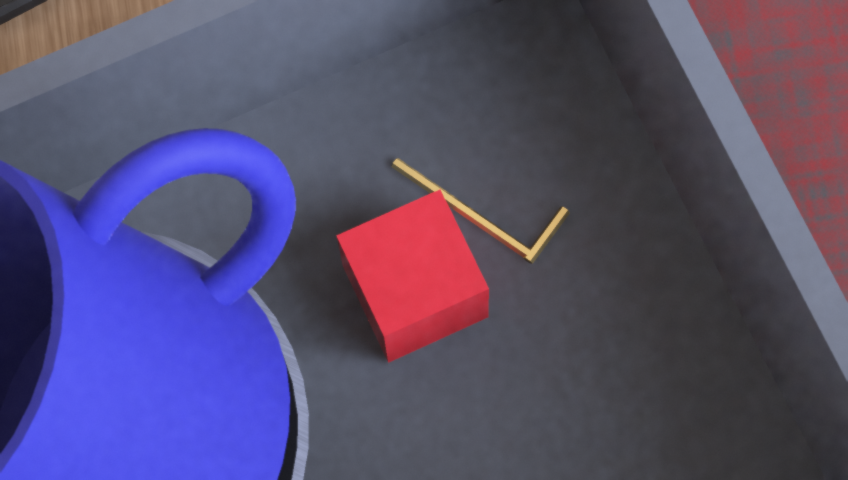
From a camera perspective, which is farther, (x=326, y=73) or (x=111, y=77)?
(x=326, y=73)

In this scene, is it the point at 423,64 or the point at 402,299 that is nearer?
the point at 402,299

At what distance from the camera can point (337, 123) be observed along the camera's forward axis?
64.5 centimetres

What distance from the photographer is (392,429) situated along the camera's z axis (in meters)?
0.620

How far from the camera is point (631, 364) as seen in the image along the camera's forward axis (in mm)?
623

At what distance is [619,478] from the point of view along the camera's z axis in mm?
615

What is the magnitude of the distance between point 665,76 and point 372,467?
5.15 inches

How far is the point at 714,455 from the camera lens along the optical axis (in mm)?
616

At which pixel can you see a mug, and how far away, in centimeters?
(140,326), 49.7 centimeters

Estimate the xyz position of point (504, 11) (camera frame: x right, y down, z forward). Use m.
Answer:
(0.023, -0.065, 0.653)

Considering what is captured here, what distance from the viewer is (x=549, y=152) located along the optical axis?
2.102ft

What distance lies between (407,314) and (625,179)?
0.267 ft

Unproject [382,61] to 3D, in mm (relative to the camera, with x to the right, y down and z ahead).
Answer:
(-12, -51, 649)

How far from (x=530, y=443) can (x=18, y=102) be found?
16.4cm

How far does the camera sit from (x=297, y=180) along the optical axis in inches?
25.20

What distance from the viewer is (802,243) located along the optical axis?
1.828ft

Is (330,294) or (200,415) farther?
(330,294)
